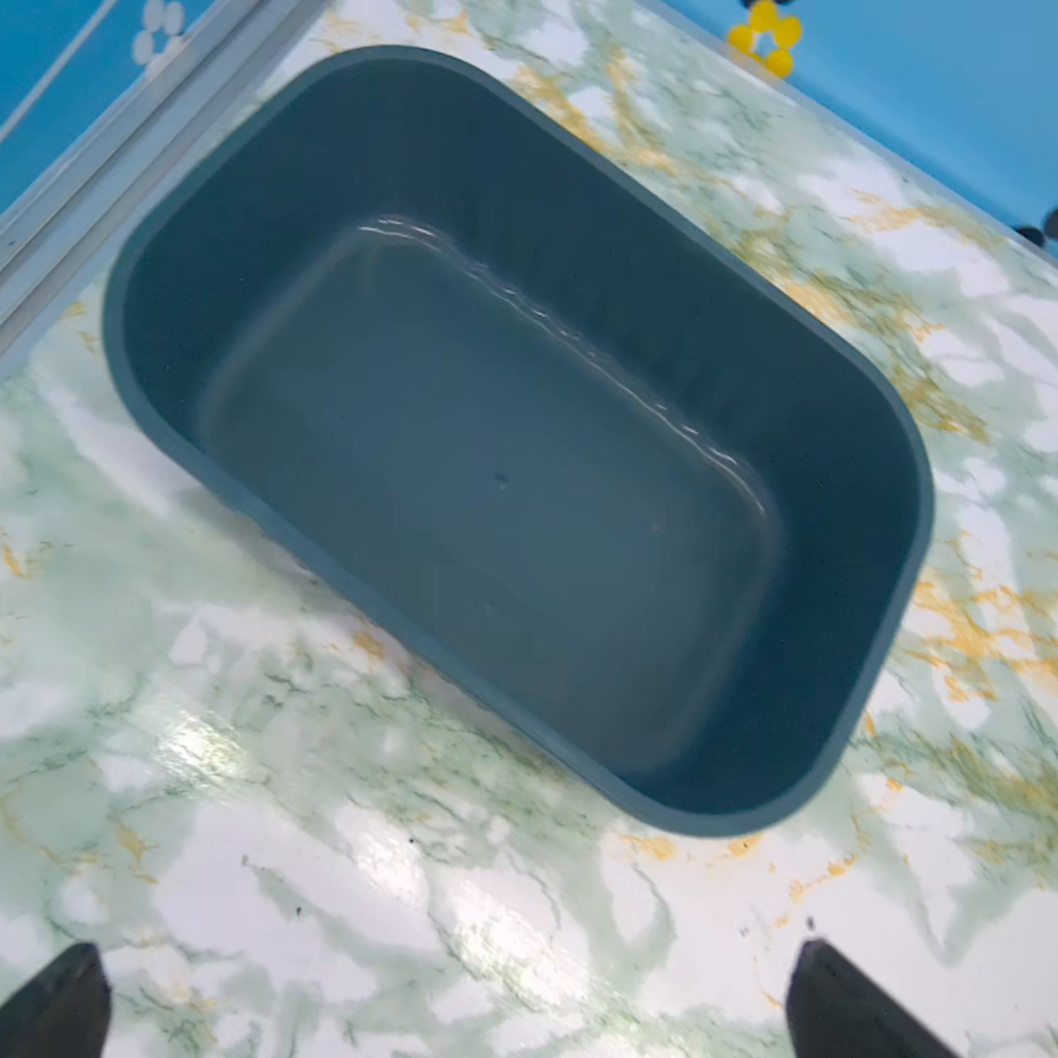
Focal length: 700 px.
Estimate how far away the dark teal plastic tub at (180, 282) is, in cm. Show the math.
Real size ≈ 24.5 cm
Edge pixels: (198, 164), (875, 685)
Size in the image = √((875 − 198)² + (685 − 164)²) = 854 px
Distance from the camera = focal length × real size / size in the image = 700 × 24.5 / 854 = 20.1 cm
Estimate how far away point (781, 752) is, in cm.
20.9
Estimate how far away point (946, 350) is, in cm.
32.7
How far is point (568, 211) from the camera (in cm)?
25.4
